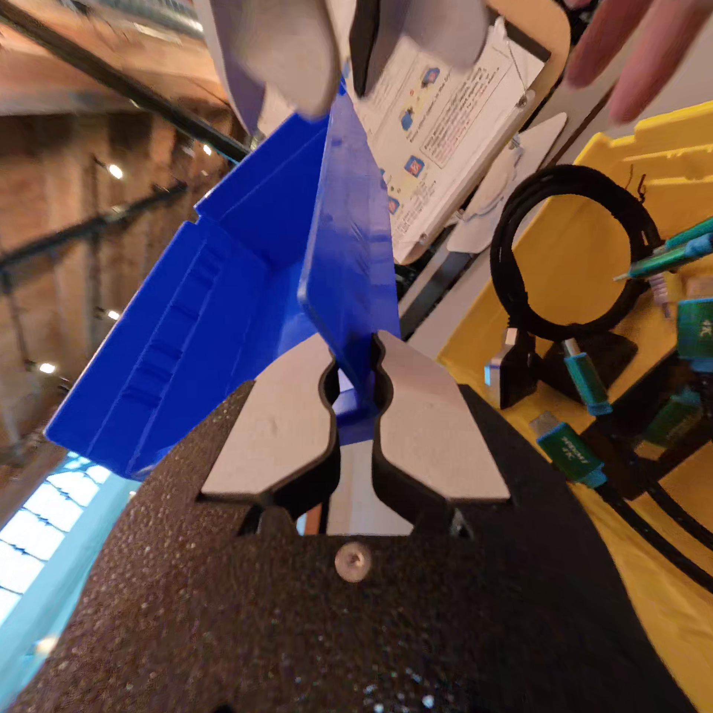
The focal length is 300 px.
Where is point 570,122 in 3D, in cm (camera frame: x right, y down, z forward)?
(30.8, -33.7, 43.1)

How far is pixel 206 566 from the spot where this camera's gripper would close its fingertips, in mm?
107

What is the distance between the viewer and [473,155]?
407 millimetres

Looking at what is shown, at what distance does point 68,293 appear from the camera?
364.3 centimetres

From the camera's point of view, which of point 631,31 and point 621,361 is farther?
point 621,361

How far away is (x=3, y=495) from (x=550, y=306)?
5.87 metres

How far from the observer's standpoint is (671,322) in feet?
0.72

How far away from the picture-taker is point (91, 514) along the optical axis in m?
4.96

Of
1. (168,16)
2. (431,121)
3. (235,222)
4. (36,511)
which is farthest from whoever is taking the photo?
(36,511)

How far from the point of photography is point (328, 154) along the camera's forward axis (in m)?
0.15

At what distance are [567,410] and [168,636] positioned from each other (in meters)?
0.31

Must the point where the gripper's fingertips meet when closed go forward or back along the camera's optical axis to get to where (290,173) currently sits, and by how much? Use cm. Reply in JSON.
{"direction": "forward", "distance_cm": 16.6}

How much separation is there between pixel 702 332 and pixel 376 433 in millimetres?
162

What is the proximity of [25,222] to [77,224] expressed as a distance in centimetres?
40.2

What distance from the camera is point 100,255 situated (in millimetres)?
4046

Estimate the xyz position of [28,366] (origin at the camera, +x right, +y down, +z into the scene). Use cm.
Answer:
(-399.5, 12.0, 364.2)

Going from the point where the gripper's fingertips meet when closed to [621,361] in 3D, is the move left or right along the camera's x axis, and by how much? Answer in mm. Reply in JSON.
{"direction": "right", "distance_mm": 203}

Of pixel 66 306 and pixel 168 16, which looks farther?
pixel 66 306

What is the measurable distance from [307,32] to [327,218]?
0.05 metres

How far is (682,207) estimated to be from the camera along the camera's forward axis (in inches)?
8.50

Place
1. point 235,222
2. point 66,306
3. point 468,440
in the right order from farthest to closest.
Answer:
point 66,306 > point 235,222 > point 468,440

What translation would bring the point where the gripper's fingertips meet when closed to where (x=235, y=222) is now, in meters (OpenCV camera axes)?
(-0.142, -0.146, 0.208)

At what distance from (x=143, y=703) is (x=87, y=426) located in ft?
0.73

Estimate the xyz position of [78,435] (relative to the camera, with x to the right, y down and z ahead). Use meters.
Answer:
(-0.180, 0.051, 0.193)

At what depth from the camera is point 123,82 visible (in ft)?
2.28

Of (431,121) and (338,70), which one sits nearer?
(338,70)

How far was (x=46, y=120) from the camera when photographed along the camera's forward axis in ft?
8.59
